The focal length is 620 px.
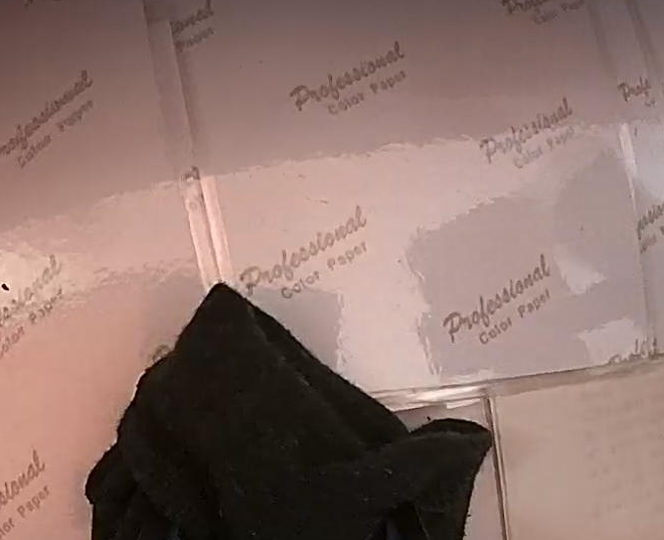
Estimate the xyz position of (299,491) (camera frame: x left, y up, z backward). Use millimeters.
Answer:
(5, -38, -103)

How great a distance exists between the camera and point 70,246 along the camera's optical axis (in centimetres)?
12.7

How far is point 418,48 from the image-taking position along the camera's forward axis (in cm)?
14.3

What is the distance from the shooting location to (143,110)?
132 millimetres

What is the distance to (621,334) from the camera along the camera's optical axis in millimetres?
146

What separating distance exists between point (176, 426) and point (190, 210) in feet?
0.157

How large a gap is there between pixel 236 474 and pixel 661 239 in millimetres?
124

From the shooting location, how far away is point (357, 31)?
0.142 metres

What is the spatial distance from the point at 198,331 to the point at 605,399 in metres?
0.101

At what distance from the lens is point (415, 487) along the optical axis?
0.350 feet

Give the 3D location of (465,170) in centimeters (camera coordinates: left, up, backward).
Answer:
(-3.1, 2.4, -14.2)

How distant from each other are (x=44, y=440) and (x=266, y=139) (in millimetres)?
83

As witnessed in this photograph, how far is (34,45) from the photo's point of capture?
130mm

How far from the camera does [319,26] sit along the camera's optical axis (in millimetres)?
140

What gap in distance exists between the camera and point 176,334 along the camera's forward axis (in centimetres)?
12.8

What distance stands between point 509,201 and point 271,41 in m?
0.067

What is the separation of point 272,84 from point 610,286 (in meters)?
0.095

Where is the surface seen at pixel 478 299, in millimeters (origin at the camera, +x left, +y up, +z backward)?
(-34, -6, -140)
